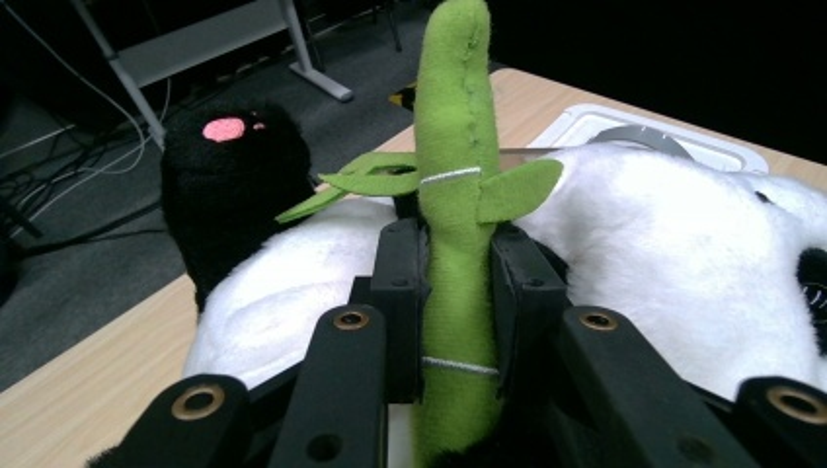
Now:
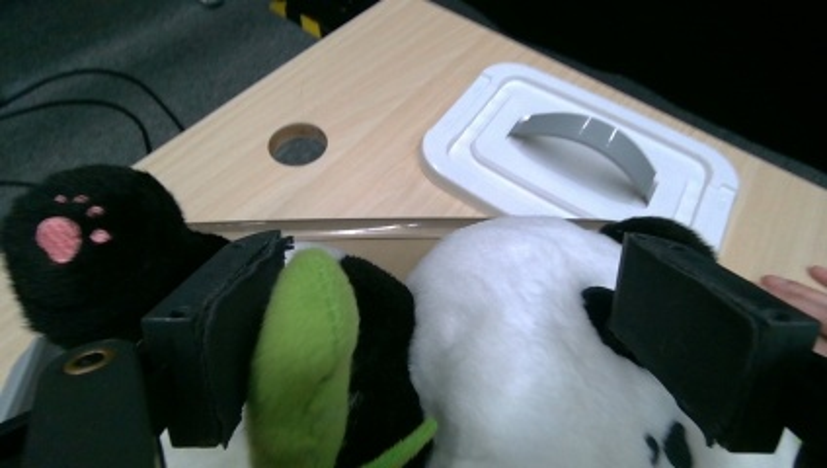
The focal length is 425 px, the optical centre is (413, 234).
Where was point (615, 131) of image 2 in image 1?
[665, 135]
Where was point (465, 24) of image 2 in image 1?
[552, 83]
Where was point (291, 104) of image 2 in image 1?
hidden
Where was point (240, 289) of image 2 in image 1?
on the gripper
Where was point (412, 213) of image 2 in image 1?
hidden
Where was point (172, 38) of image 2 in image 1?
[315, 125]
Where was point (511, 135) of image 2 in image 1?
[587, 145]
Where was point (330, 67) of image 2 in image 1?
hidden
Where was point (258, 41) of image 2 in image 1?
[380, 125]
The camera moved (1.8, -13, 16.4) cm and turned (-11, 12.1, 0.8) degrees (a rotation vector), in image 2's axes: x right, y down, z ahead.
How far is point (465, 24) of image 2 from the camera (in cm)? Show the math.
Same point in image 1: (552, 83)
Lens distortion: small
Without the rotation = (552, 83) rotated by (11, -12.1, -0.8) degrees = (463, -9)
Parallax in y = -9 - 24 = -33 px
Pixels from centre = -9 - 234 = -243 px
Depth = (focal length * move down - pixels from centre * move ahead) / parallax = (425 * (-13) - (-243) * 16.4) / (-33) = (-5525 - (-3985.2)) / (-33) = -1539.8 / (-33) = 46.7 cm
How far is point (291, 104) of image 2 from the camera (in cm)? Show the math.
Same point in image 1: hidden, so can't triangulate
Depth by eye ~ 38.6 cm
